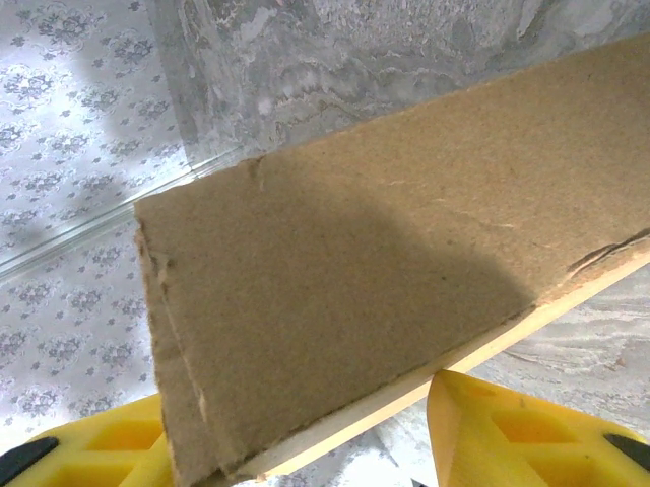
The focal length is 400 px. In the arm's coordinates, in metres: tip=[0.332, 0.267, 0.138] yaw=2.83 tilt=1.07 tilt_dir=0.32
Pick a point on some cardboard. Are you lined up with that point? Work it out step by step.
Cardboard: at (362, 259)
Going straight down, the gripper lands at: (628, 173)
Error right in the picture ≈ -0.013 m
Error up in the picture ≈ 0.025 m (as if seen from straight overhead; perspective puts the point's pixel below the landing spot)
Picture right, in the arm's axes = (cos(yaw), sin(yaw)) = (cos(2.83), sin(2.83)) = (-0.952, 0.307)
Picture up, in the arm's axes = (-sin(yaw), cos(yaw)) = (-0.307, -0.952)
Move = error right * picture right + error up * picture up = -0.013 * (-0.952, 0.307) + 0.025 * (-0.307, -0.952) = (0.005, -0.028) m
New position = tip + move = (0.332, 0.267) + (0.005, -0.028) = (0.337, 0.239) m
Length of the move = sqrt(0.005^2 + (-0.028)^2) = 0.028 m
Lined up (within 0.02 m)? 0.028 >= 0.02, so no
